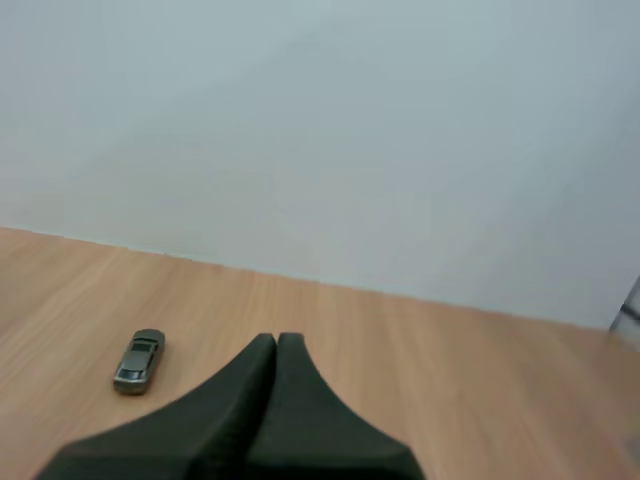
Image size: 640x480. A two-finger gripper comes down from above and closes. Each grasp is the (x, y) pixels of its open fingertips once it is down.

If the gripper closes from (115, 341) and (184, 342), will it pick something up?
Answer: Yes

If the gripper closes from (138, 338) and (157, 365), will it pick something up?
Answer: No

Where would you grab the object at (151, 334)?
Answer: [[112, 361], [172, 365]]

